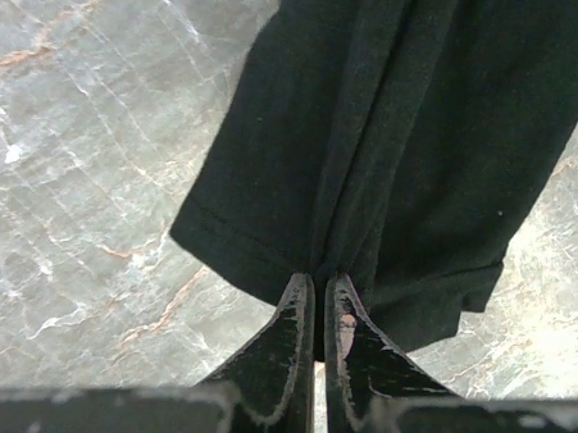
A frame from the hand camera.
The spot at (192,309) or the spot at (301,58): which one is nearer the camera?
The spot at (301,58)
The spot at (31,101) — depth?
20.5 cm
What distance separates the spot at (399,322) from the camera?
16.9 cm
Along the viewing direction, how far away is the spot at (404,231)?
16.0 cm
Please estimate how far the spot at (394,218) lies from the spot at (192,309).
9.4 cm
Guess how far the spot at (394,218) is from the lens.
15.9 cm
